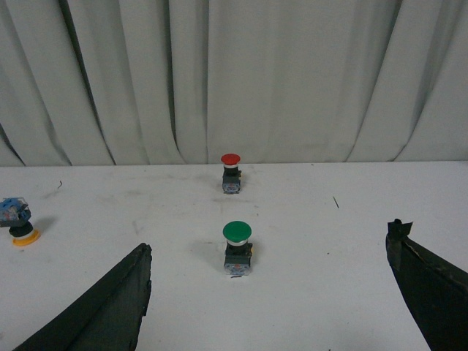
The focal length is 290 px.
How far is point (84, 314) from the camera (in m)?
0.067
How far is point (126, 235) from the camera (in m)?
0.497
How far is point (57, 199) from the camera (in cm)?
59.5
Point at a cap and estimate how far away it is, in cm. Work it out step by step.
Location: (236, 230)
Edges: (223, 231), (251, 231)
Span in pixels = 251 - 223 = 28 px
Actual span ≈ 3.7 cm
Distance = focal length × actual span / span in pixels = 290 × 3.7 / 28 = 38.3 cm
